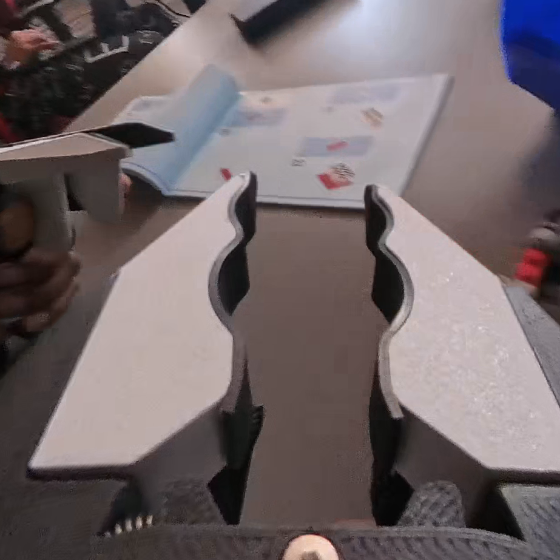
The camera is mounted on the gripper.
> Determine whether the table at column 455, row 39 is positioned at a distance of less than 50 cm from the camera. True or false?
true
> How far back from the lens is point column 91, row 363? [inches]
I'd estimate 3.2 in.
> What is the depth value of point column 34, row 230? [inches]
Somewhere near 10.7 in.
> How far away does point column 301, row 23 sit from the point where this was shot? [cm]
Roughly 47.0 cm from the viewpoint.
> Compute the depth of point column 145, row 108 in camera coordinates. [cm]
Looks like 50.9 cm.
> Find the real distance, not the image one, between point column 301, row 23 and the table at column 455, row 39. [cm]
Roughly 18.8 cm.
